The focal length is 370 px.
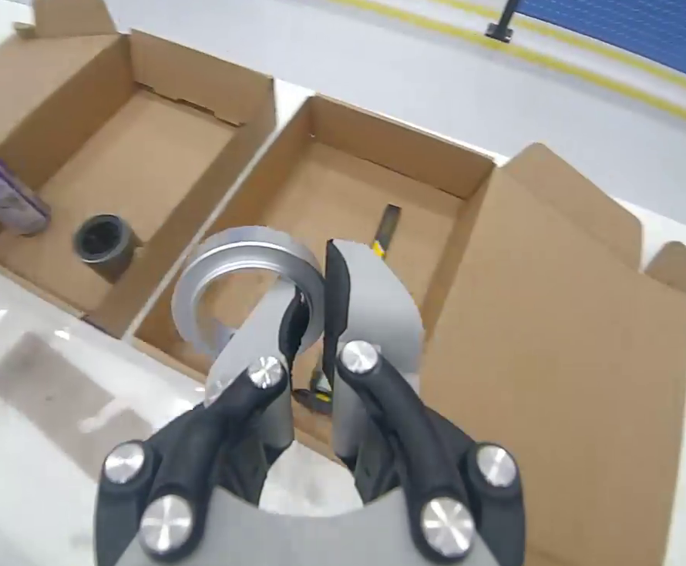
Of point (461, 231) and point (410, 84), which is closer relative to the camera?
point (461, 231)

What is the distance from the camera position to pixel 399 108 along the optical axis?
1615 mm

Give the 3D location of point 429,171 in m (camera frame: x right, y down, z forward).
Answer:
(0.098, -0.126, 0.422)

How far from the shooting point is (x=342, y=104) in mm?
392

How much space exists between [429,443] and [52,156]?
0.512 m

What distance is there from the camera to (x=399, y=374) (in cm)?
8.5

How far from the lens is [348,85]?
1647 mm

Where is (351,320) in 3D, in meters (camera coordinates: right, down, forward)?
(0.002, 0.010, 0.095)

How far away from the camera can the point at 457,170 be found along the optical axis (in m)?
0.405

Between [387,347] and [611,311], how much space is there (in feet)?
1.244

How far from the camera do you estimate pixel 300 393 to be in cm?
32.8

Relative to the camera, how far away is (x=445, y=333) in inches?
11.88

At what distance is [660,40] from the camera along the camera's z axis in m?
1.744

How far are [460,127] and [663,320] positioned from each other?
141.1 cm

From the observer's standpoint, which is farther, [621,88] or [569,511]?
[621,88]

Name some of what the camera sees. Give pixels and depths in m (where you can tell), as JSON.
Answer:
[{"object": "yellow-and-black caliper", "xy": [388, 225], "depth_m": 0.408}, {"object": "metal ring", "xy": [244, 287]}, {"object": "short black sleeve", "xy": [104, 245], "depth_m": 0.319}]

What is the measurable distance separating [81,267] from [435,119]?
1577mm

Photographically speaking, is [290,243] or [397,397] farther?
[290,243]
